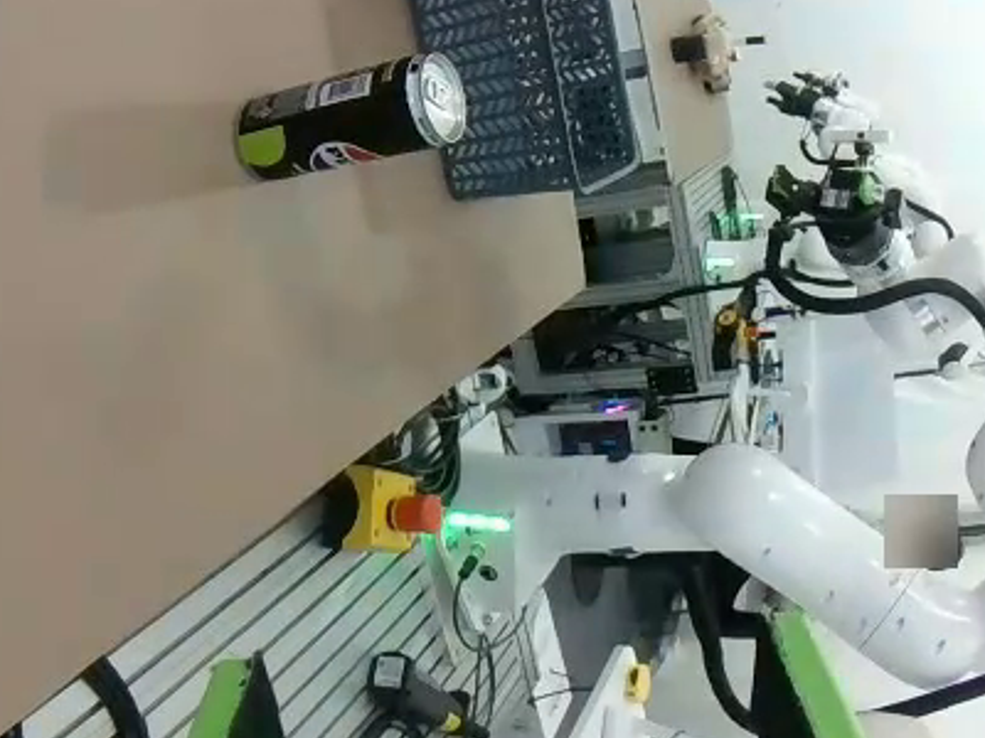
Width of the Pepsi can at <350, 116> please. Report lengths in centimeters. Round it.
6 cm
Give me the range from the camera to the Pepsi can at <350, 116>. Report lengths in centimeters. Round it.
50 cm
